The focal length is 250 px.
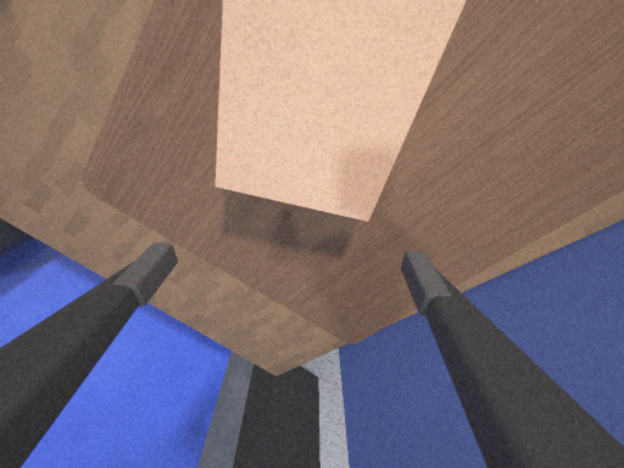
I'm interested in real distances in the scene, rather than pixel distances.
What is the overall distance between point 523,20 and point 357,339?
14.76 inches

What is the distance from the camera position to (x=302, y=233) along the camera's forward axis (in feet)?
0.89

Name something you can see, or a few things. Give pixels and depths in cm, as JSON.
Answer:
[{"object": "box", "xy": [323, 95], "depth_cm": 16.0}]

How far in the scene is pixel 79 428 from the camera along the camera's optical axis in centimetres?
35.2

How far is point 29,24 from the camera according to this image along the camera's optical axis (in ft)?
0.57

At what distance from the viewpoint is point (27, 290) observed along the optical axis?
1.266 ft

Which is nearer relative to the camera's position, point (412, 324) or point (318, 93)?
point (318, 93)

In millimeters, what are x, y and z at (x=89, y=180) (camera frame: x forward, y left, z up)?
(238, 212, 50)

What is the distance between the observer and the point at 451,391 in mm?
447

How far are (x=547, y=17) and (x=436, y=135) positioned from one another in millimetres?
94

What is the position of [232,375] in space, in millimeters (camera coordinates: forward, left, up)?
(1500, 479, -853)

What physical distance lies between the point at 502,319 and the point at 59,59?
0.68m

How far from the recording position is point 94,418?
0.37m

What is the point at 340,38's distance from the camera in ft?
0.47

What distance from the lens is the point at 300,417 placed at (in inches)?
66.85

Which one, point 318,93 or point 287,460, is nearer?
point 318,93

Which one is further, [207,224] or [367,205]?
[207,224]

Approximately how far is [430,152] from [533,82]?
0.274 feet
